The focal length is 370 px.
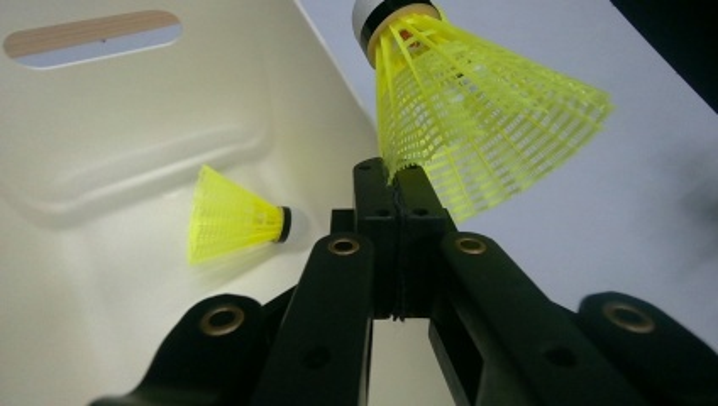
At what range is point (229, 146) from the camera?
0.294m

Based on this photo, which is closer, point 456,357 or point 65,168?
point 456,357

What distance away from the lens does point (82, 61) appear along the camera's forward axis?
0.204 meters

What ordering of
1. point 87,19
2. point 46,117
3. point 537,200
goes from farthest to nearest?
point 537,200, point 46,117, point 87,19

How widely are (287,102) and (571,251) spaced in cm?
28.4

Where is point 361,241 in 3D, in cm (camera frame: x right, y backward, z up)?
(0.1, -8.1, -0.8)

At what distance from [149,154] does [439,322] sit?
10.47 inches

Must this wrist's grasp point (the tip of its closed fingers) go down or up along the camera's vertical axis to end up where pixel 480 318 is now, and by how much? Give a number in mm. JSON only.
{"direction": "down", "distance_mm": 24}

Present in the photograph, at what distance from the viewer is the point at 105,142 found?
0.832 ft

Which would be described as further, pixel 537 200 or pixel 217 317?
pixel 537 200

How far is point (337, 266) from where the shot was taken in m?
0.073

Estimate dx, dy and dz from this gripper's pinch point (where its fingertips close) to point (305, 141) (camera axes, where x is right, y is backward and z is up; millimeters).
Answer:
(-41, -139, 37)

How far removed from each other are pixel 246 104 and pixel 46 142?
128 mm

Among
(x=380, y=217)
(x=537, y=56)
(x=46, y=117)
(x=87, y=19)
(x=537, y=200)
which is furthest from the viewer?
(x=537, y=56)

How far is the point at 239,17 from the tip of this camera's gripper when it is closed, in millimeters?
171

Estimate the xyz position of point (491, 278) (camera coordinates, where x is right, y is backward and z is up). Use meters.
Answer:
(0.025, -0.068, -0.014)

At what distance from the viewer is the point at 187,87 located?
0.819ft

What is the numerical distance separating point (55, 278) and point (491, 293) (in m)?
0.279

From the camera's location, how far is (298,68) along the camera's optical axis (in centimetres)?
20.3

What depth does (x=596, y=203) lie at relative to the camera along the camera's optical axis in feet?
1.200

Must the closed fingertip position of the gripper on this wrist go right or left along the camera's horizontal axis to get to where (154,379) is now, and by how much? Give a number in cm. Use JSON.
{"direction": "left", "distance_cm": 3.3}

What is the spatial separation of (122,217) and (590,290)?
15.20 inches

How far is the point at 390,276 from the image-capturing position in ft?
0.292

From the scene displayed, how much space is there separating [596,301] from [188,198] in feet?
0.887

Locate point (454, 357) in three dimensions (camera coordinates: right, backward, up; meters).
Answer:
(0.019, -0.074, -0.031)

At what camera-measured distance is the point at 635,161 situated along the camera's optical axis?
400 mm

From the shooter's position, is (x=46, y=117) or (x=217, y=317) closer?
(x=217, y=317)
